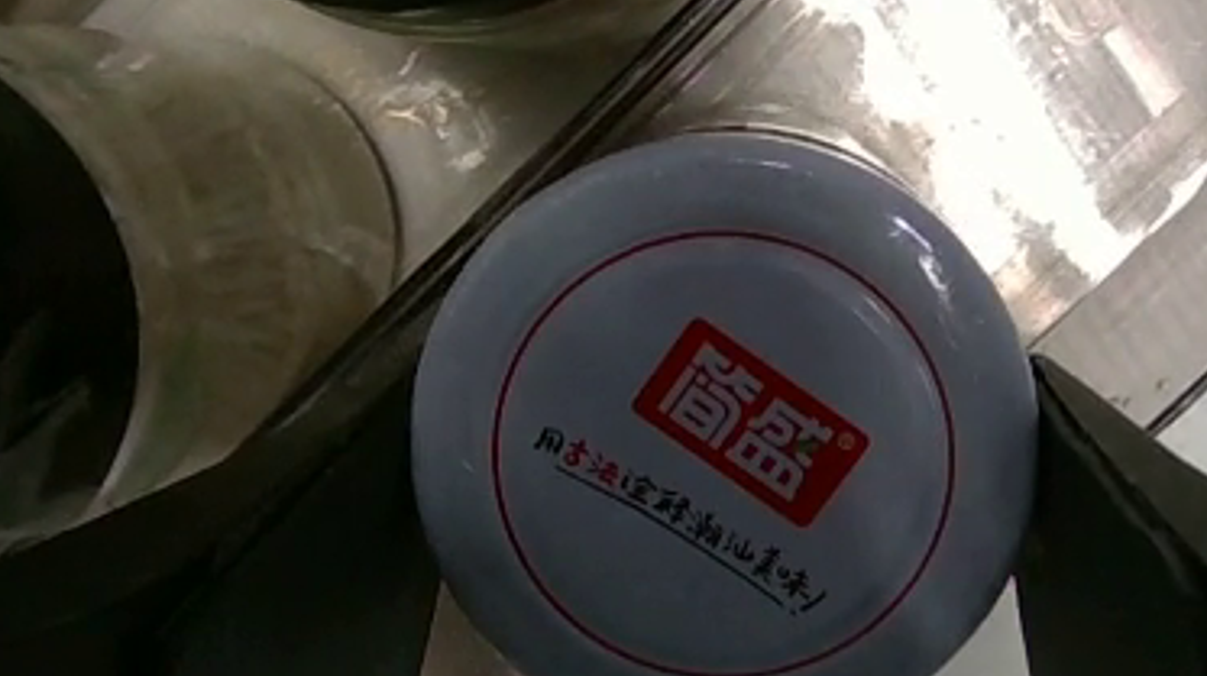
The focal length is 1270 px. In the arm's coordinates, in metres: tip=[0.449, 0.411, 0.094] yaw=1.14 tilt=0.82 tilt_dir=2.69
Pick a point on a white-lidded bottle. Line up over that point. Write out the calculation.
White-lidded bottle: at (719, 447)
Spot straight below the gripper: (733, 380)
Error right in the image ≈ 0.000 m
Error up in the image ≈ -0.001 m
Image right, in the arm's axes = (cos(yaw), sin(yaw)) = (cos(1.14), sin(1.14)) = (0.418, 0.909)
Image up, in the arm's axes = (-sin(yaw), cos(yaw)) = (-0.909, 0.418)
Move = error right × image right + error up × image up = 0.000 × (0.418, 0.909) + (-0.001) × (-0.909, 0.418) = (0.001, 0.000) m
New position = tip + move = (0.449, 0.411) + (0.001, 0.000) = (0.450, 0.411) m
Distance to move = √(0.001² + 0.000²) = 0.001 m
Lined up before the move (within 0.02 m)? 0.001 < 0.02, so yes
